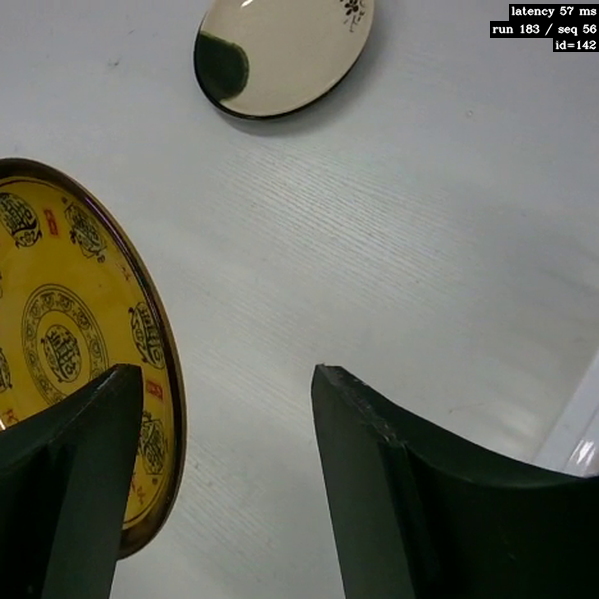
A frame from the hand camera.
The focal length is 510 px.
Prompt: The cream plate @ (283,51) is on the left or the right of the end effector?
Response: right

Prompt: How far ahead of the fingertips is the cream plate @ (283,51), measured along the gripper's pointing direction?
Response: 35.7 centimeters

